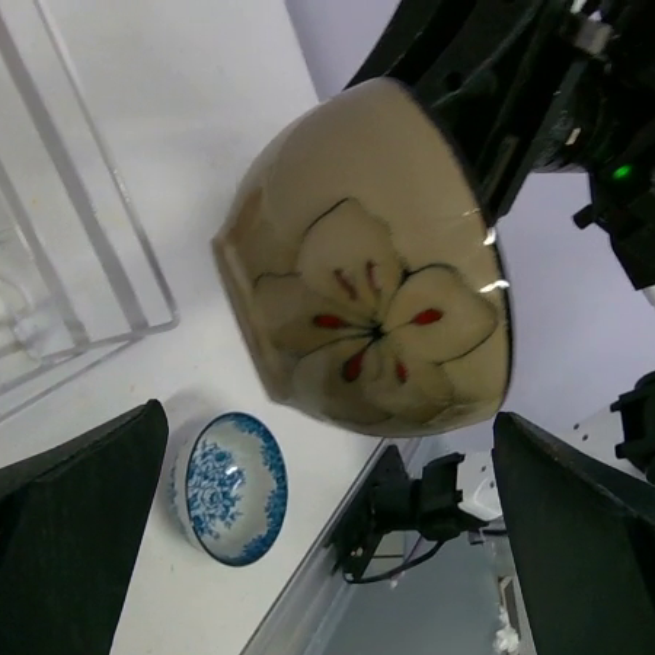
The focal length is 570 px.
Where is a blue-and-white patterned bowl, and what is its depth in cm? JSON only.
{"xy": [230, 476], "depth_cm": 49.9}
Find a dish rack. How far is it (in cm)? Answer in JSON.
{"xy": [24, 272], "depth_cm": 38.4}
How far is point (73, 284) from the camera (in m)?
0.41
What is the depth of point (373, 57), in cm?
21.2
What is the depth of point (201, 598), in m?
0.47
